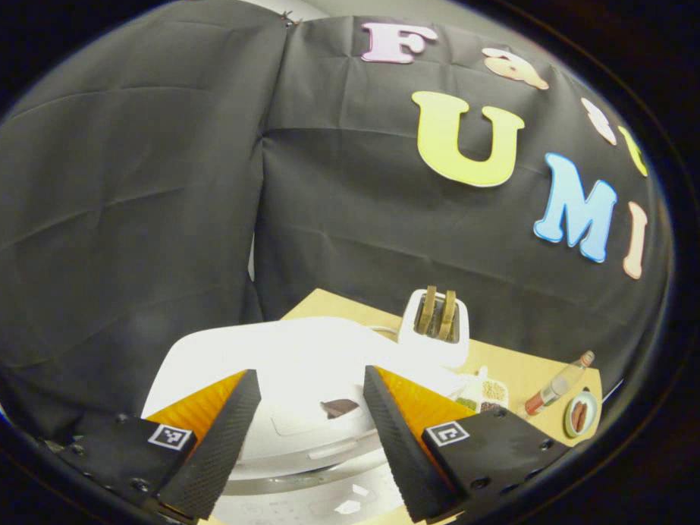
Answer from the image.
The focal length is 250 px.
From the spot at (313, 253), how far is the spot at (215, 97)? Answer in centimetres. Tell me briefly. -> The distance separating the spot at (313, 253) and the spot at (215, 97) is roughly 72.9 centimetres.
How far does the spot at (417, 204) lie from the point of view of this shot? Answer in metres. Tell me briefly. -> The depth of the spot at (417, 204) is 0.694 metres.
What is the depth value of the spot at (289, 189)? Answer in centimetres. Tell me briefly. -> From where the picture was taken, the spot at (289, 189) is about 79.6 centimetres away.
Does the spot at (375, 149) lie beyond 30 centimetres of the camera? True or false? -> True
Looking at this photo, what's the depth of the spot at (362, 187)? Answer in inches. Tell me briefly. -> The estimated depth of the spot at (362, 187) from the camera is 28.5 inches.
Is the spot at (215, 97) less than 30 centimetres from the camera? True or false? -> False
